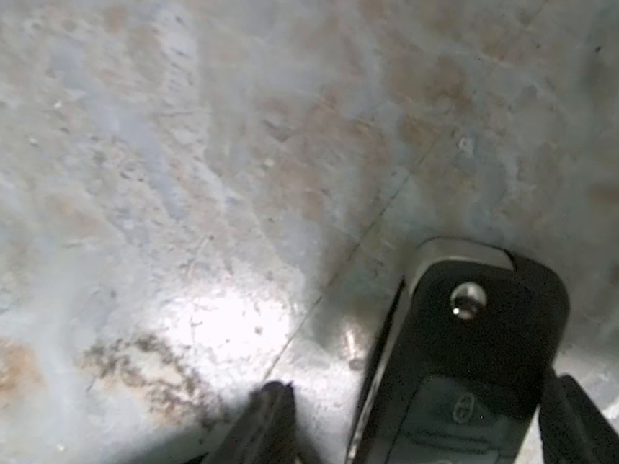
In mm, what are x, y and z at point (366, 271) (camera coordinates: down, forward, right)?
(7, 104, 13)

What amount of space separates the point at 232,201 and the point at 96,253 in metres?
0.03

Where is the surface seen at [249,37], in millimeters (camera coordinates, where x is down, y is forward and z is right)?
(-35, 95, -11)

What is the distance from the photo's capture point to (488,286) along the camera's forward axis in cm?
8.7

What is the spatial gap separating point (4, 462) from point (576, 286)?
0.430ft

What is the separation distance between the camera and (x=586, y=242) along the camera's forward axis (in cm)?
9.5

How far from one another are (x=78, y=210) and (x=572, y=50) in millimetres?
103

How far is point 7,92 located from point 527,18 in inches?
3.97

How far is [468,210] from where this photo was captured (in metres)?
0.10

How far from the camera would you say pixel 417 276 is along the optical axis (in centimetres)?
9.2

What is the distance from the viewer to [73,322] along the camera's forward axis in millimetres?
118

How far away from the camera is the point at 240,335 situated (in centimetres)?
11.3

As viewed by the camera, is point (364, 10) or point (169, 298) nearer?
point (364, 10)

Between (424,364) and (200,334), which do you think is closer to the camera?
(424,364)

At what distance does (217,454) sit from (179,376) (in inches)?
1.51

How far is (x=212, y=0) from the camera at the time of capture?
9.4cm

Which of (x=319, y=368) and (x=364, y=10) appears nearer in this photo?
(x=364, y=10)

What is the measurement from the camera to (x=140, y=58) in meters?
0.10

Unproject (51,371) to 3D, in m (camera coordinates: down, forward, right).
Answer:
(0.027, 0.122, -0.053)

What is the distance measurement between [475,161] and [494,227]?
0.01 m

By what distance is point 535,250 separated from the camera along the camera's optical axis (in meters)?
0.10
